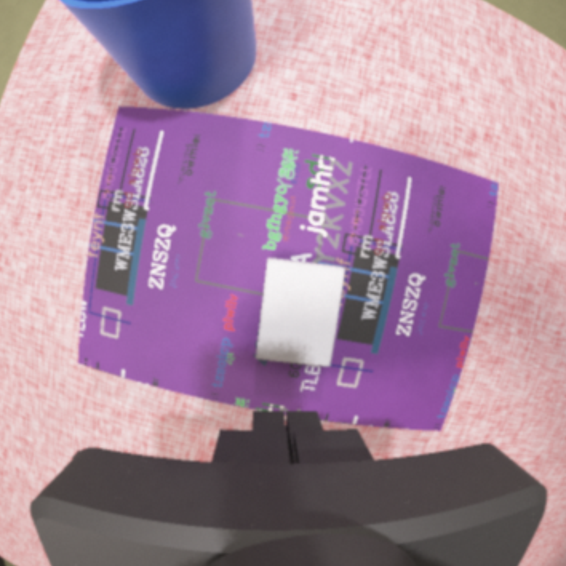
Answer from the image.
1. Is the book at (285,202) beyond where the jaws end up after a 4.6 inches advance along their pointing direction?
Nope.
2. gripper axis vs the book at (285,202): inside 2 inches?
Nope.
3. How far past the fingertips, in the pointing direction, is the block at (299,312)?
About 1.2 inches, forward only.
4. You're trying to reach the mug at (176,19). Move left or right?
I'd say left.
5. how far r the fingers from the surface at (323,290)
Roughly 2.6 inches.
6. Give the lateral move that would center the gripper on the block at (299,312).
About 0.3 inches to the right.
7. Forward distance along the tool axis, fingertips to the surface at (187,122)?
Approx. 1.9 inches.
